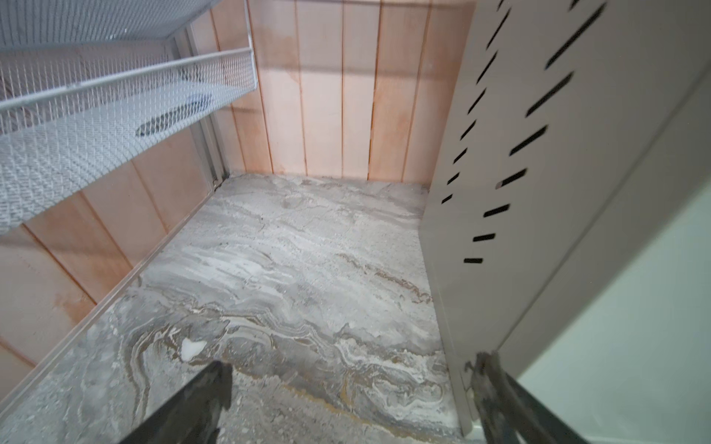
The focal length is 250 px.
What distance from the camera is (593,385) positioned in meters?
0.120

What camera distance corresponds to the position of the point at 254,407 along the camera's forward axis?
183 millimetres

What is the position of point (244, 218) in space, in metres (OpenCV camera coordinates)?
(-0.146, -0.014, 0.352)

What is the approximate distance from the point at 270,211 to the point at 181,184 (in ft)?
0.541

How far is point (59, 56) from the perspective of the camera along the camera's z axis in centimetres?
22.3

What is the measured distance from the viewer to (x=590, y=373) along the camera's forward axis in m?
0.113

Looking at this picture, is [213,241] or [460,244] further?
[213,241]

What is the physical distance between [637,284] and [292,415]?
19.9cm

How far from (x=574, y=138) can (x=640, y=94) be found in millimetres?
23

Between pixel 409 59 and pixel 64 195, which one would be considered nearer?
pixel 64 195

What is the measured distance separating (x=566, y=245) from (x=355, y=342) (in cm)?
17.1

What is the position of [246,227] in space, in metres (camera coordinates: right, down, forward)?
(-0.136, -0.001, 0.336)

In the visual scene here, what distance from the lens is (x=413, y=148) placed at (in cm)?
43.5

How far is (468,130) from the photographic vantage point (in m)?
0.203

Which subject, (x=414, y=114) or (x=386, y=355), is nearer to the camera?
(x=386, y=355)

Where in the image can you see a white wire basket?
(97, 115)

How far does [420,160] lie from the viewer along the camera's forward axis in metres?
0.444

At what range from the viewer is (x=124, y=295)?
0.253m
